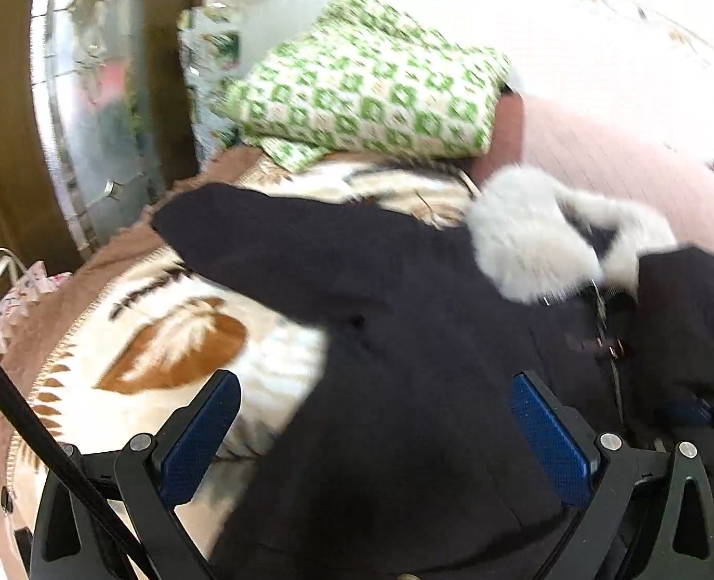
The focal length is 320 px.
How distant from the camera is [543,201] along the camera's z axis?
35.7cm

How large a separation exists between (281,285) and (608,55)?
3.088 ft

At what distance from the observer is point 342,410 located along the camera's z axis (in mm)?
184

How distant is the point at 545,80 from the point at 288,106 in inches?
25.32

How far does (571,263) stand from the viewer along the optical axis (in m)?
0.296

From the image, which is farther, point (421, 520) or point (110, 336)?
point (110, 336)

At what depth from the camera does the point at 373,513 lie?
5.50 inches

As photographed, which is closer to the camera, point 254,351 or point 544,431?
point 544,431

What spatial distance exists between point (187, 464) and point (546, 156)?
25.07 inches

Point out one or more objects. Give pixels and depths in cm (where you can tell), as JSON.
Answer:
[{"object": "pale grey fur collar", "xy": [528, 240], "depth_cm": 31.2}, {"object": "black coat", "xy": [430, 349], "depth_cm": 22.0}, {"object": "leaf-print bedspread", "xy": [170, 339], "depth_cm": 23.7}, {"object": "glass door", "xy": [92, 115]}]

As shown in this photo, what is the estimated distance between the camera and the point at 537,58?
55.5 centimetres

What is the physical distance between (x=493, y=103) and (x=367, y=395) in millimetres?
483

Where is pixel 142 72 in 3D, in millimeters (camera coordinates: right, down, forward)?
(-621, -601, 590)

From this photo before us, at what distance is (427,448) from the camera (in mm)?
169

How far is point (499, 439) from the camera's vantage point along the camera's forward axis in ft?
0.571

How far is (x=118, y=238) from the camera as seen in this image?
0.375 metres

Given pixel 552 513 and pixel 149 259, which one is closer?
pixel 552 513

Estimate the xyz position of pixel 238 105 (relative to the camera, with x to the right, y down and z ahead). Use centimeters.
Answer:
(-25.2, -38.0, 55.3)
